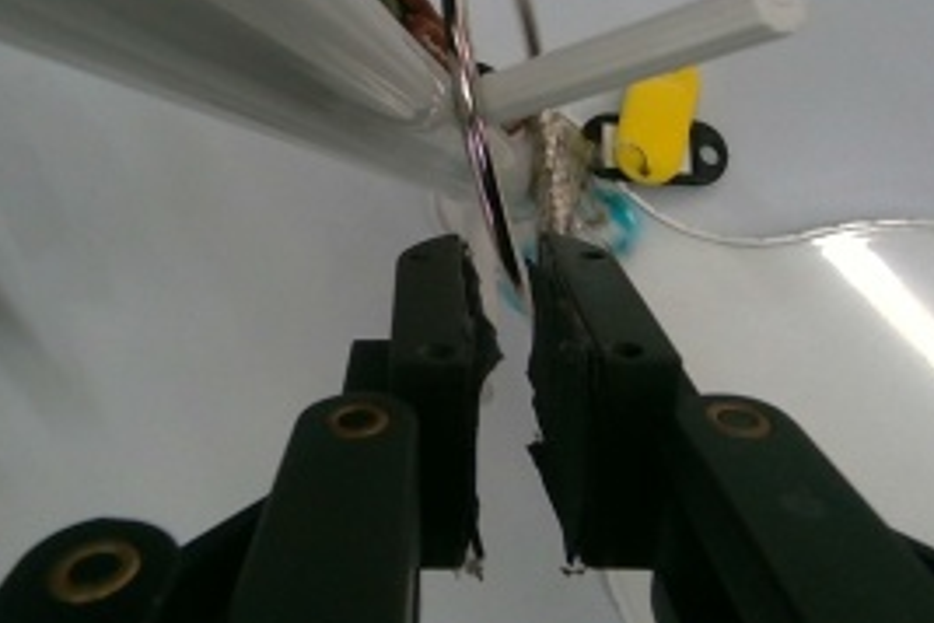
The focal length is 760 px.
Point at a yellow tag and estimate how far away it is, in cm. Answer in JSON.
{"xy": [652, 141], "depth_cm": 21.9}
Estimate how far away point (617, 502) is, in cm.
7.7
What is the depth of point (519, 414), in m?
0.255
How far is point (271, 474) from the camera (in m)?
0.281
